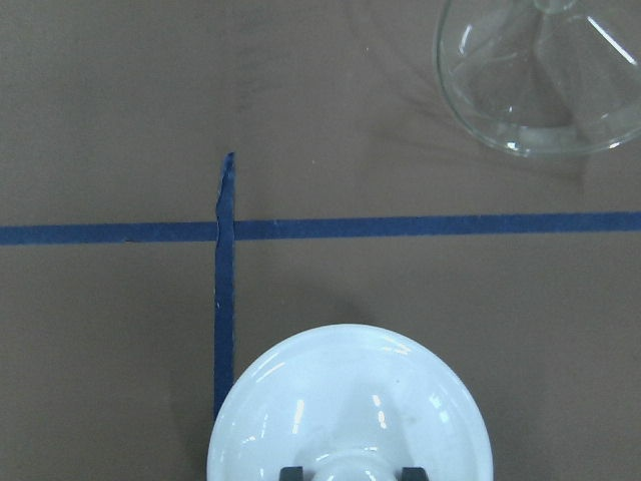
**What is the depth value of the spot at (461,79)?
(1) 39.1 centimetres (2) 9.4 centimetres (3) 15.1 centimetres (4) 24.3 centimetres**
(4)

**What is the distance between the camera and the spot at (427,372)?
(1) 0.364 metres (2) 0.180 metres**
(2)

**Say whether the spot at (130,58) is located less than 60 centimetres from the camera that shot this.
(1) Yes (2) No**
(1)

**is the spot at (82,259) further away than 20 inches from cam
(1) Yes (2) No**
(2)

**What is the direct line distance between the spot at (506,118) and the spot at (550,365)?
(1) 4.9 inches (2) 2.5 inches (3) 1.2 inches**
(1)

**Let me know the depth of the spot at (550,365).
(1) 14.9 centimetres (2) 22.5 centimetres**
(2)

